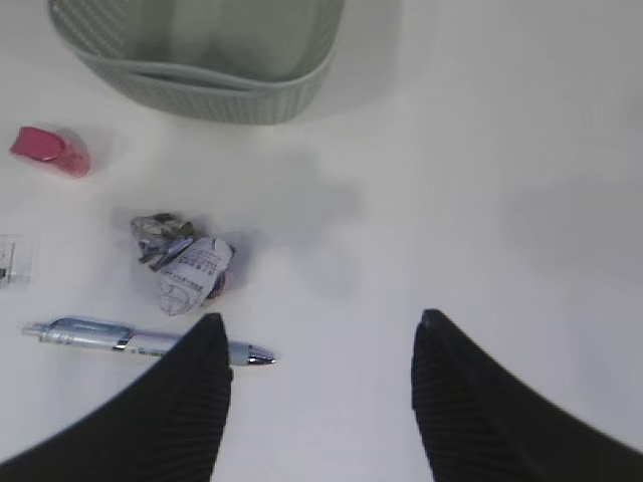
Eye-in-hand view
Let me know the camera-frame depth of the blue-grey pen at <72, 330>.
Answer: 29.5 cm.
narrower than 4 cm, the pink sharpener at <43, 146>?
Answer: Yes.
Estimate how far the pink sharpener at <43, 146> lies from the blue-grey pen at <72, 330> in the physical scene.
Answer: 11.0 cm.
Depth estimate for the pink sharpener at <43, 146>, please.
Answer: 28.8 cm.
